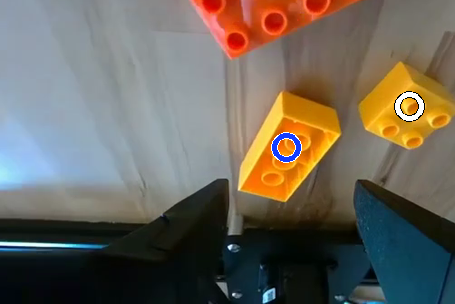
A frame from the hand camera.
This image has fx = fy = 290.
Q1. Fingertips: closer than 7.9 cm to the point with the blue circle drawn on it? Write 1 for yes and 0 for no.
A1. 1

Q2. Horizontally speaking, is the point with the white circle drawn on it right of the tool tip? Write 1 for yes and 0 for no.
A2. 1

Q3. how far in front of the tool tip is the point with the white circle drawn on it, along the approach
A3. About 3.3 cm.

